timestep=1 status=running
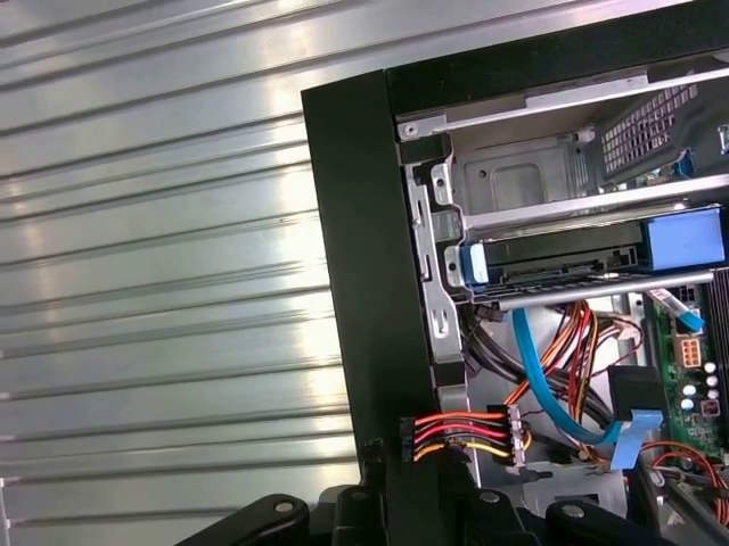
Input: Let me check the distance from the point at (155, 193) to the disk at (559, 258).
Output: 32.8 cm
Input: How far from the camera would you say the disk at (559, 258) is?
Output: 18.9 cm
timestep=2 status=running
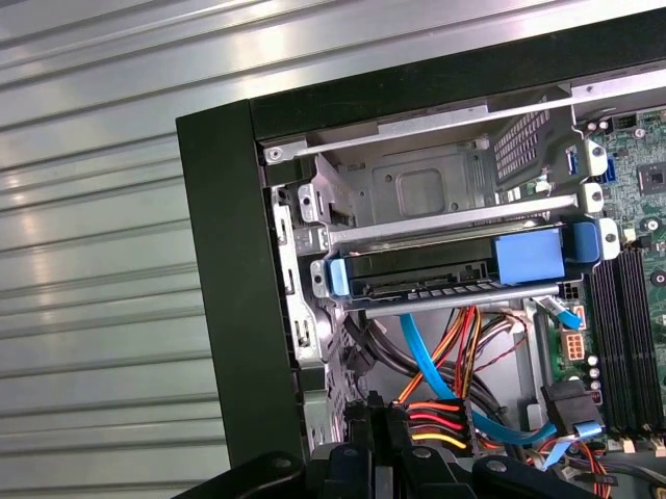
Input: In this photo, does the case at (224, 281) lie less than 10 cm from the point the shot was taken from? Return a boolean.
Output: false
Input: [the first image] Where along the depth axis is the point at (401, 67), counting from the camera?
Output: 17.6 cm
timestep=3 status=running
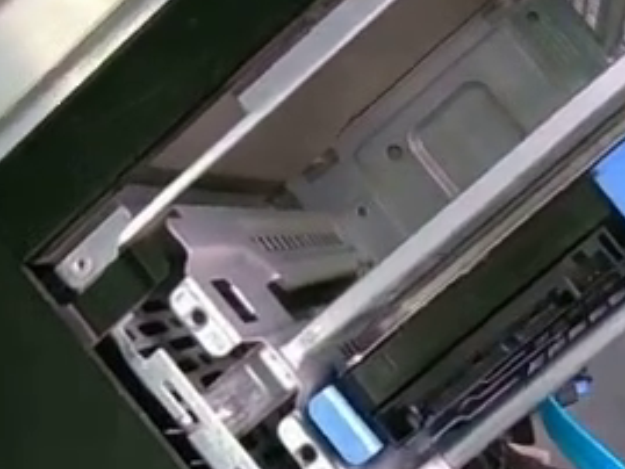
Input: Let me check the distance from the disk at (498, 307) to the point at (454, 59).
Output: 17.2 cm
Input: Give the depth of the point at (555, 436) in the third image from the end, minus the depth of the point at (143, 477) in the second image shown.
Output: -6.2 cm
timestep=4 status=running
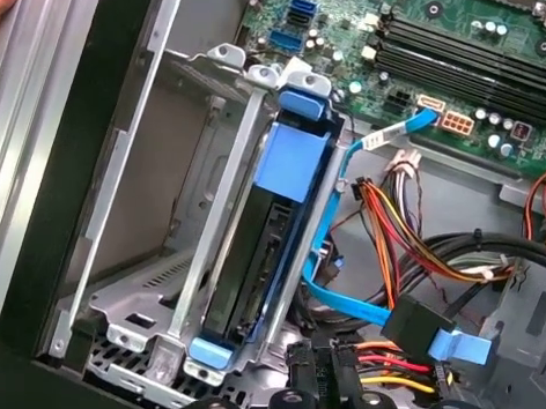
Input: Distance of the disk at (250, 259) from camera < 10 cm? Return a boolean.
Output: false
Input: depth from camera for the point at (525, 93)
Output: 29.3 cm
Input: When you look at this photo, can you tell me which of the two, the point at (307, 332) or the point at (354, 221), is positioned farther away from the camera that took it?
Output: the point at (354, 221)
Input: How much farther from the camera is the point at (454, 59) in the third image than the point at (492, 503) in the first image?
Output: 23.3 cm
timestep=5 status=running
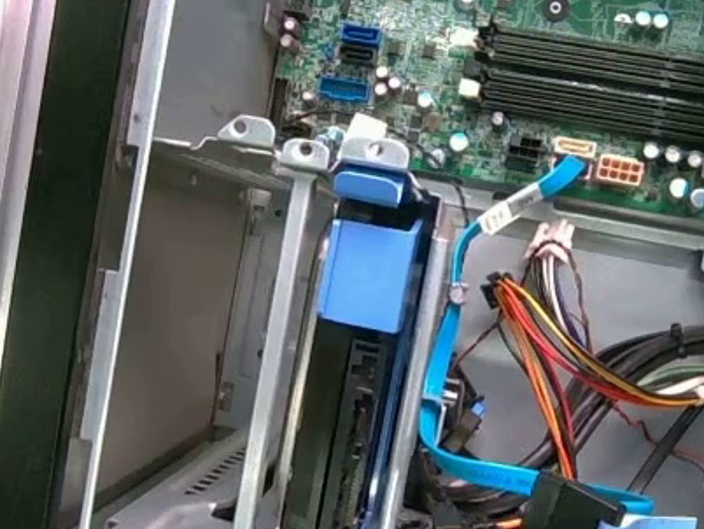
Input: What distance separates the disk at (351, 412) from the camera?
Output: 18.7 cm
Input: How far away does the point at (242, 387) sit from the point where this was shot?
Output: 35.1 cm
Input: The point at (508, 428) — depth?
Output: 32.8 cm
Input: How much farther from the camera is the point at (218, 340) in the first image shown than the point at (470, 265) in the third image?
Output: 19.0 cm
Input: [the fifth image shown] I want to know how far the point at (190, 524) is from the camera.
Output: 21.9 cm
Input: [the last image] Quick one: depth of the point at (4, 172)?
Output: 37.5 cm
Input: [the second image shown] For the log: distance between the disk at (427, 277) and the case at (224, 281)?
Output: 9.2 cm
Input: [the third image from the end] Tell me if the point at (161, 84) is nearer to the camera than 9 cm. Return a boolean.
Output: false
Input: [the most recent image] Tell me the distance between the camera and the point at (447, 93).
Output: 31.9 cm
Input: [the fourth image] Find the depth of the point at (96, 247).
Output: 18.4 cm
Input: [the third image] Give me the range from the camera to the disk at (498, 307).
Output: 18.5 cm
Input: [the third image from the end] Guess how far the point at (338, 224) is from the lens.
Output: 34.4 cm
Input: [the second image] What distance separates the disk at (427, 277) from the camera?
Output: 19.0 cm
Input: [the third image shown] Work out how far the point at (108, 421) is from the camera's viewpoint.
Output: 18.7 cm
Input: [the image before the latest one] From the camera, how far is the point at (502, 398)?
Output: 29.6 cm
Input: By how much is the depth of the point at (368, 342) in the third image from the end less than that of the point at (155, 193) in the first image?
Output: 18.4 cm
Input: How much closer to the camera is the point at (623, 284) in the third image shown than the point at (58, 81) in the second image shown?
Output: 20.5 cm
